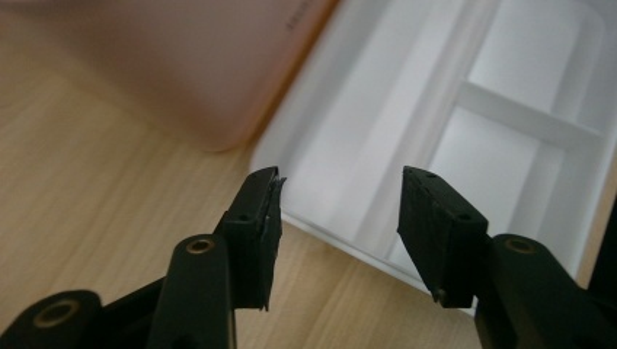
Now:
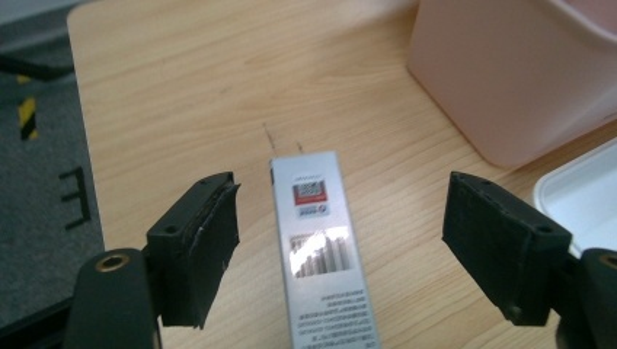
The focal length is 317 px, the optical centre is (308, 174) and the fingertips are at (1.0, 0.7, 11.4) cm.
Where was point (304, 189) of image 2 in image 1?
out of view
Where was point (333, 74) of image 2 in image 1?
out of view
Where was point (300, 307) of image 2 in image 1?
out of view
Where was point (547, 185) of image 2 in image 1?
[278, 153]
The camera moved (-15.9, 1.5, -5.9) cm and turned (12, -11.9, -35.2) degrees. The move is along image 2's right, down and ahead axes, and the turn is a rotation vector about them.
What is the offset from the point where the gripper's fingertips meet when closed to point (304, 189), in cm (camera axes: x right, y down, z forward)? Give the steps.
Match in image 1: out of view, so can't triangulate
Estimated depth ~ 15.8 cm
Right of the camera = (x - centre x) * depth / focal length = (304 - 308) * 15.8 / 317 = -0.2 cm
Down from the camera = (y - centre y) * depth / focal length = (189 - 174) * 15.8 / 317 = 0.7 cm
From the fingertips = (right, down, depth) - fingertips = (-0.2, 0.7, 15.8) - (1.0, 0.7, 11.4) = (-1.2, 0.0, 4.4) cm
Would the fingertips close on that exact spot? no
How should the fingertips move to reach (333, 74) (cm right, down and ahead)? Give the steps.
Match in image 1: out of view, so can't triangulate
Estimated depth ~ 31.0 cm
Right of the camera = (x - centre x) * depth / focal length = (333 - 308) * 31.0 / 317 = 2.4 cm
Down from the camera = (y - centre y) * depth / focal length = (74 - 174) * 31.0 / 317 = -9.8 cm
From the fingertips = (right, down, depth) - fingertips = (2.4, -9.8, 31.0) - (1.0, 0.7, 11.4) = (1.4, -10.5, 19.6) cm
Would the fingertips close on that exact spot? no
